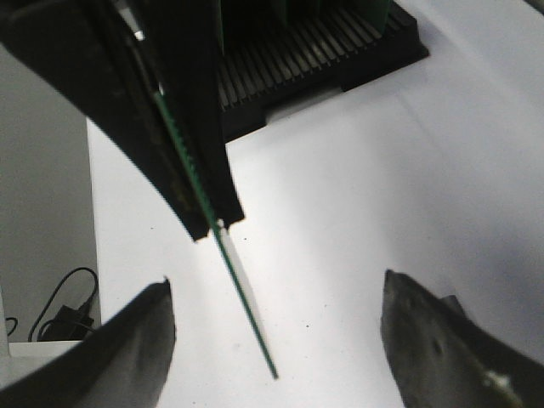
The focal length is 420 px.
Looking at the spot at (412, 139) and the spot at (476, 309), the one further back is the spot at (412, 139).
Between the spot at (217, 261) and the spot at (290, 363), the distance is 104 millimeters.
The direct distance between the spot at (304, 201) and the spot at (535, 183) works out to 177 millimeters.
Measured from the camera, the spot at (290, 363) is 296 millimeters away.
The depth of the spot at (508, 178) is 326 millimeters.
